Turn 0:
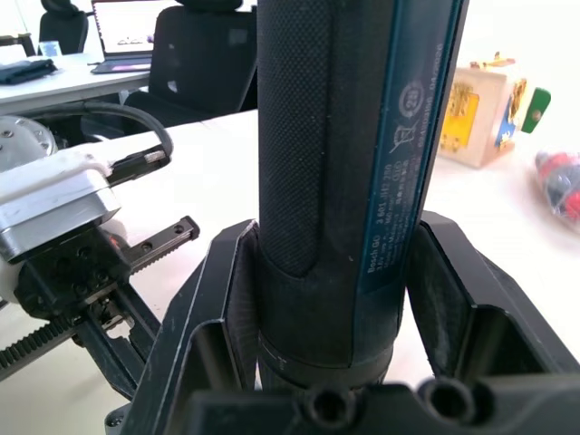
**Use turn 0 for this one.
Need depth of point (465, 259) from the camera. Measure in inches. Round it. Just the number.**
3

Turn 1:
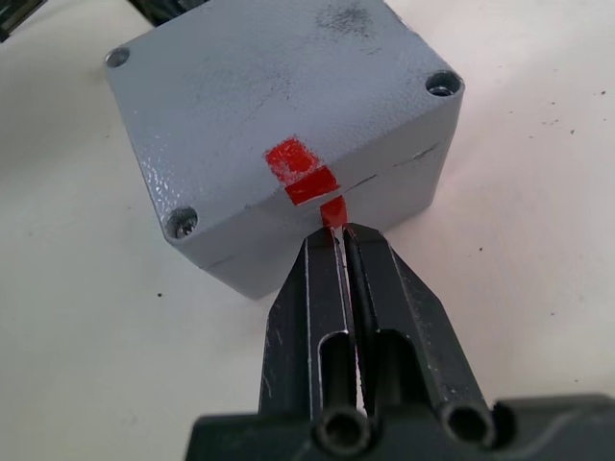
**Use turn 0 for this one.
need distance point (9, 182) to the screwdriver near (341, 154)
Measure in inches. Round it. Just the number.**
4

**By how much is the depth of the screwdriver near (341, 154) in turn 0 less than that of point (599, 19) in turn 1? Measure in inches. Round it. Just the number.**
3

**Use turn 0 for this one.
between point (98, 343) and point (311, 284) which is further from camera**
point (98, 343)

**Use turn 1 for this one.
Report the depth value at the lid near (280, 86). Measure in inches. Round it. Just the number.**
3

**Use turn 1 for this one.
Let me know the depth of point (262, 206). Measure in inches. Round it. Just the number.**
3

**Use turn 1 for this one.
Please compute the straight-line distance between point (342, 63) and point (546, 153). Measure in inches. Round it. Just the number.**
3

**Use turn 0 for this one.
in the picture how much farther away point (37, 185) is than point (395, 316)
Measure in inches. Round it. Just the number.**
1

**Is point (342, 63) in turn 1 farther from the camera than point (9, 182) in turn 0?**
no

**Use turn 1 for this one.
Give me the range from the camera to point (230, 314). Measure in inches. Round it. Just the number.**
5

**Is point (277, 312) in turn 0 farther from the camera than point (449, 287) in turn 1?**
no

